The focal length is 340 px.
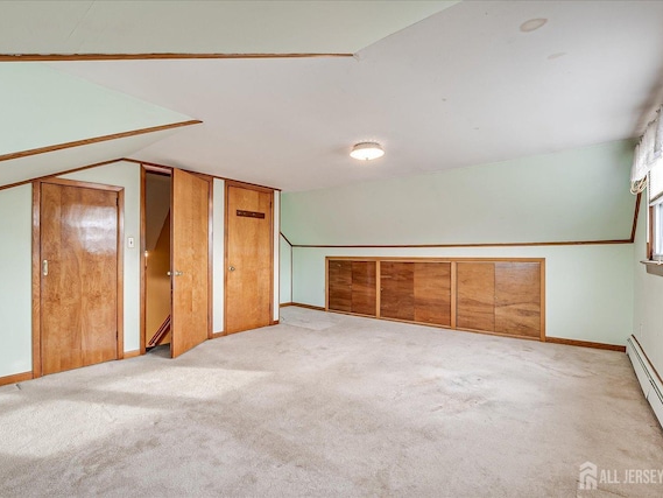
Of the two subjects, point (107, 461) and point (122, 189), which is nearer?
point (107, 461)

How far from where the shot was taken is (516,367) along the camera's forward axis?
318 centimetres

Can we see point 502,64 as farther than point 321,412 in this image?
No

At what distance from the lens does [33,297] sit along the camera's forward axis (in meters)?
2.91

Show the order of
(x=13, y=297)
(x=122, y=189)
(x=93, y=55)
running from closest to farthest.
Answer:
1. (x=93, y=55)
2. (x=13, y=297)
3. (x=122, y=189)

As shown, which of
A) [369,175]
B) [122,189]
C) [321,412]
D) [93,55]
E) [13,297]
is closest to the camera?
[93,55]

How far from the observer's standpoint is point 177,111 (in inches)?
88.6

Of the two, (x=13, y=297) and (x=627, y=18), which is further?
(x=13, y=297)

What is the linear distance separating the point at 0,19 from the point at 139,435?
2.07 meters

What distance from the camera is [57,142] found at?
187 cm

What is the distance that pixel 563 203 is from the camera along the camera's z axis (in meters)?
3.58

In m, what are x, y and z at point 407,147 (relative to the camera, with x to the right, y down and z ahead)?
(0.66, -0.88, 2.97)

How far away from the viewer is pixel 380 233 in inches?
205

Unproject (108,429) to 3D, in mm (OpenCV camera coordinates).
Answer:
(-1357, 1102, 2073)

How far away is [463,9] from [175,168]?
10.2 feet

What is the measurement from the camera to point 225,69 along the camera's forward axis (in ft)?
5.45

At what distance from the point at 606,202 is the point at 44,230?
5269 mm

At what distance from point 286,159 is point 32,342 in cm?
274

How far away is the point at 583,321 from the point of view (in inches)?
152

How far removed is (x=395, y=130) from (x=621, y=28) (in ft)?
4.51

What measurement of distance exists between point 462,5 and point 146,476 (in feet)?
8.03

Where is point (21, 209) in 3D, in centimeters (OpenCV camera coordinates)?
(-260, -33, 284)

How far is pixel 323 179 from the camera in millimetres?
4285
